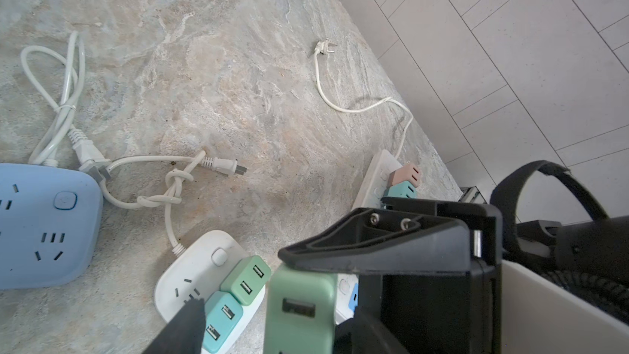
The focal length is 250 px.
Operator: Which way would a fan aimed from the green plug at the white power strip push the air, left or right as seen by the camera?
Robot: left
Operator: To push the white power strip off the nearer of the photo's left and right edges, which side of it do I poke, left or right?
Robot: right
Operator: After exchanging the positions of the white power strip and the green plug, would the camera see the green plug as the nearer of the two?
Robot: no
